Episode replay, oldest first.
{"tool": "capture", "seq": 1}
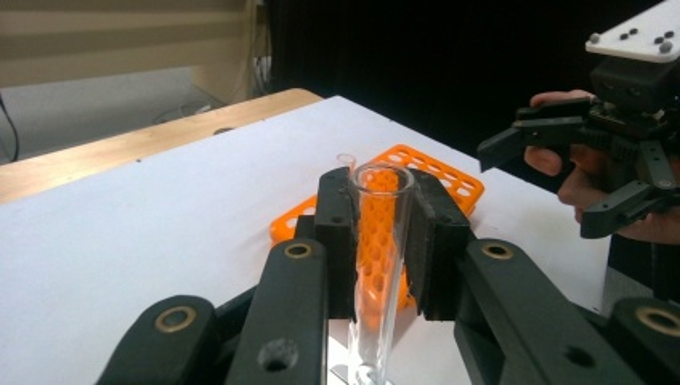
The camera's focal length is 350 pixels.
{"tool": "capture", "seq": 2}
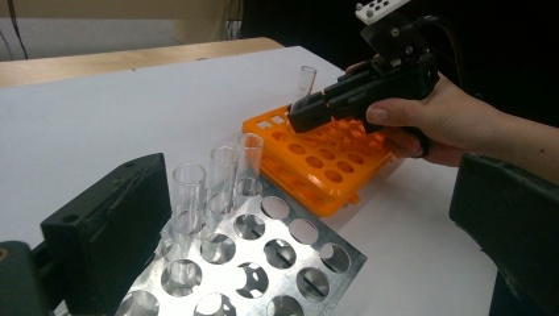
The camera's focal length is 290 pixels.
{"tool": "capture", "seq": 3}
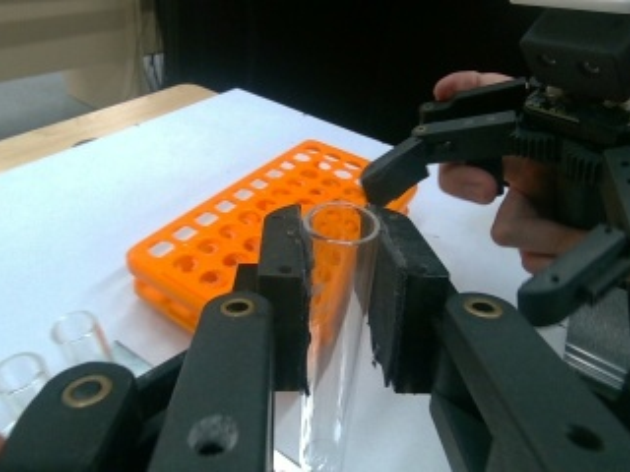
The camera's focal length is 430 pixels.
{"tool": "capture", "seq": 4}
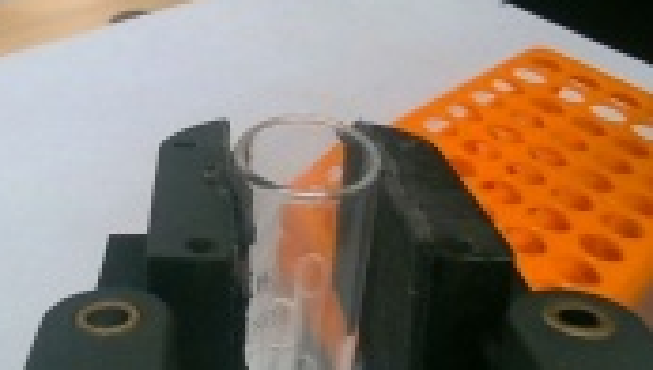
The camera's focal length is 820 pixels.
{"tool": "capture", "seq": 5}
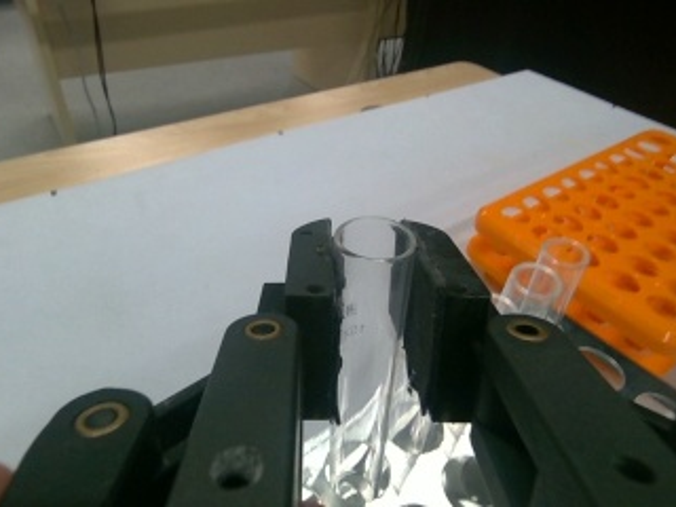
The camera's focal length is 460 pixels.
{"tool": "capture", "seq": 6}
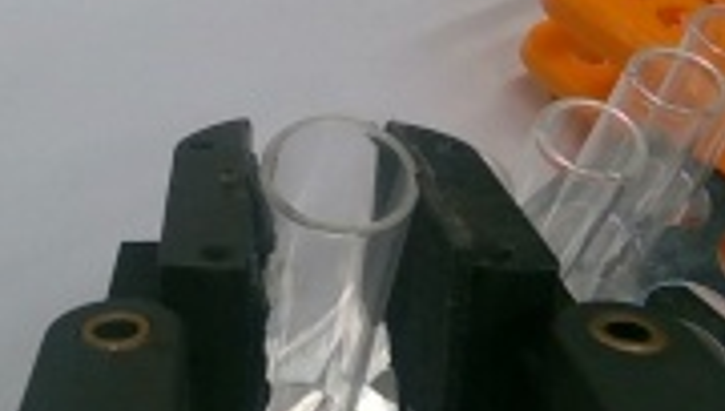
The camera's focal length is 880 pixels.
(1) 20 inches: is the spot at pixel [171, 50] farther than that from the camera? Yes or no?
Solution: no
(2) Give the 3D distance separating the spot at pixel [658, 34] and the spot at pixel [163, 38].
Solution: 6.1 inches
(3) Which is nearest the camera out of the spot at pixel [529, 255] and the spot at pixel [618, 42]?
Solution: the spot at pixel [529, 255]
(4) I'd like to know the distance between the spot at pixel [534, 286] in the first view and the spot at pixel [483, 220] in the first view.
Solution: 15.9 inches
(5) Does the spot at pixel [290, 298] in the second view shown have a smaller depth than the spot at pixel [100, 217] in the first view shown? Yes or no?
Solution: yes
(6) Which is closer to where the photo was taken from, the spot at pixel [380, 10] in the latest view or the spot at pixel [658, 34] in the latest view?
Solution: the spot at pixel [658, 34] in the latest view
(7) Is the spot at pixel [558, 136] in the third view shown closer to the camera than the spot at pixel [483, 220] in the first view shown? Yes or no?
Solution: yes
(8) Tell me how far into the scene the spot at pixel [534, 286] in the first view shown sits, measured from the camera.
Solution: 2.4 inches
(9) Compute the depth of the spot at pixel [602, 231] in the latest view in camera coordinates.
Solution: 6.2 inches
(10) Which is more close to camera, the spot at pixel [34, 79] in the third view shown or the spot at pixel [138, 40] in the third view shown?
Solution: the spot at pixel [138, 40] in the third view shown
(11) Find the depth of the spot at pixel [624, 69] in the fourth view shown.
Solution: 23.3 inches
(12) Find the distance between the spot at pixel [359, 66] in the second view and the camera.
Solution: 11.6 inches
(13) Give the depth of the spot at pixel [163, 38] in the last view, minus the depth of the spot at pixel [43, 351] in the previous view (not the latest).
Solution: 2.4 inches
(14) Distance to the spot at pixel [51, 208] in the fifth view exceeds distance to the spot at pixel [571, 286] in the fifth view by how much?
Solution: 6.4 inches
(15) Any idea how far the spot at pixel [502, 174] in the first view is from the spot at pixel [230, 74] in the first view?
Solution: 67.2 inches
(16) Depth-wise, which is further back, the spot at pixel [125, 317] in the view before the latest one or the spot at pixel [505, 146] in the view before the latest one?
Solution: the spot at pixel [505, 146] in the view before the latest one
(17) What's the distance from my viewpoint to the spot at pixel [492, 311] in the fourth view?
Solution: 3.3 inches
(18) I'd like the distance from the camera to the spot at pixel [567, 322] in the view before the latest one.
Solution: 7.2 inches
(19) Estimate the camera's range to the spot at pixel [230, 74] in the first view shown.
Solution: 74.4 inches
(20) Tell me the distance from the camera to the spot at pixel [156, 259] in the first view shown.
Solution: 12.1 inches
